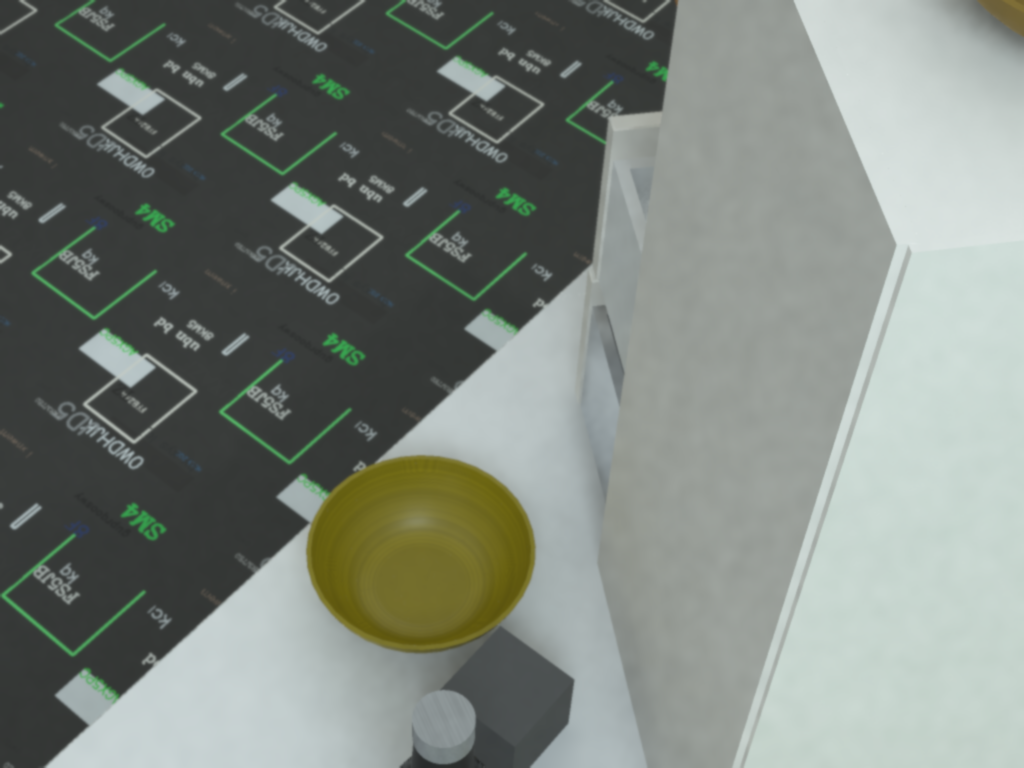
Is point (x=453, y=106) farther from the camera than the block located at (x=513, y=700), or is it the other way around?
Point (x=453, y=106).
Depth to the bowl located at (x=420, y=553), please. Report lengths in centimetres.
114.0 centimeters.
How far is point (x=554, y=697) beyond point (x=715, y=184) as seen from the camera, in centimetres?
27.2 centimeters.
